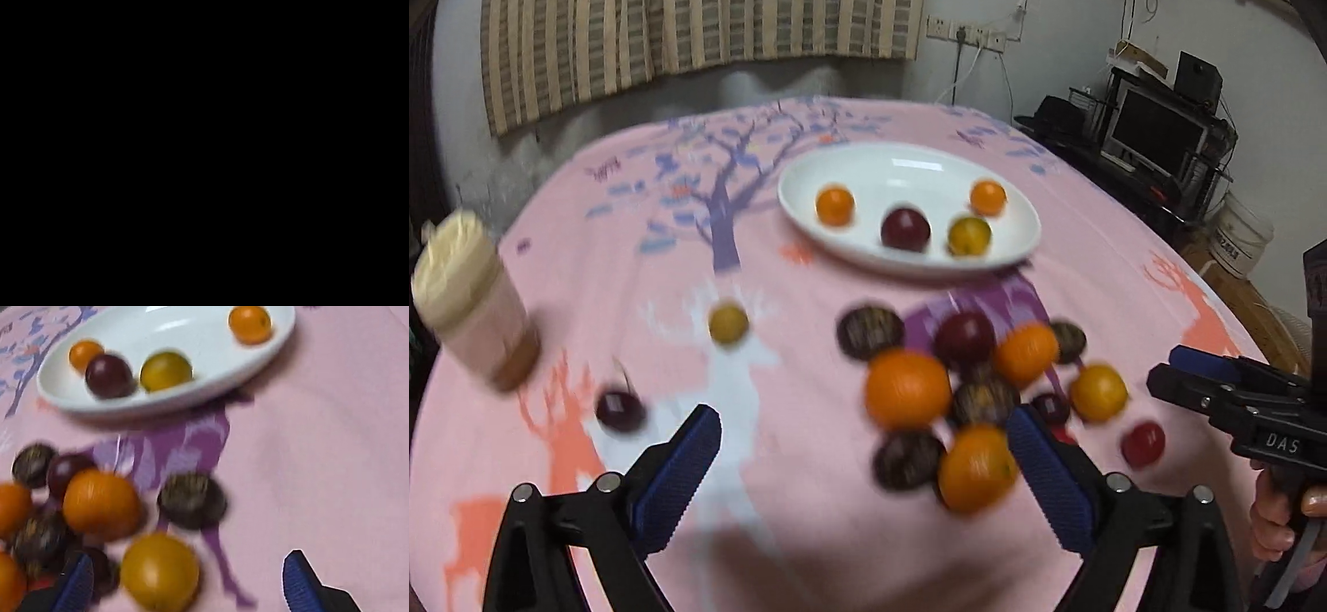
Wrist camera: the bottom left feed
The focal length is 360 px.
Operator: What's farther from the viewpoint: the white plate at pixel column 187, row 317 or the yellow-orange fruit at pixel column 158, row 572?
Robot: Farther: the white plate
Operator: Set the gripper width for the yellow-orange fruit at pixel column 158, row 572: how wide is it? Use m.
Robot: Looks like 0.038 m.
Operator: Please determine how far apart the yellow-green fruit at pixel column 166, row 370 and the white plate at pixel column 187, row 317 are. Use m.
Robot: Close to 0.163 m.
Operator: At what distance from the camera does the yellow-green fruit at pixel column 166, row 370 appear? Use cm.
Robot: About 25.4 cm from the camera.
